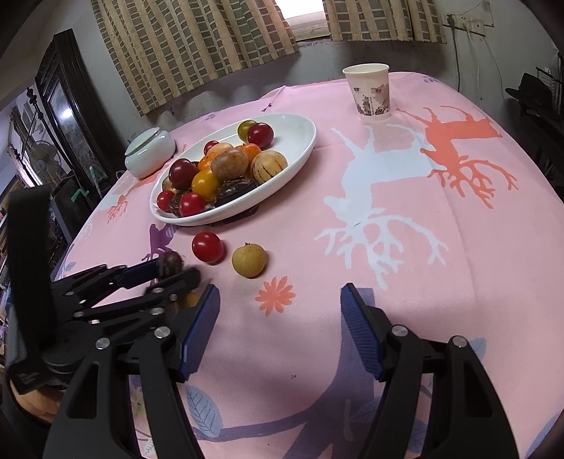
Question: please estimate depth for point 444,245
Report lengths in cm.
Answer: Point 444,245 is at a depth of 13.5 cm.

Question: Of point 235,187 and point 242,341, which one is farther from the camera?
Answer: In this photo, of point 242,341 and point 235,187, the more distant one is point 235,187.

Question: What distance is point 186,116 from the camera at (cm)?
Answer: Looking through the camera, point 186,116 is about 103.8 cm away.

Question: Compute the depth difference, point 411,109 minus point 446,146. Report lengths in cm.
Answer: Along the optical axis, point 411,109 is offset behind point 446,146 by 8.1 cm.

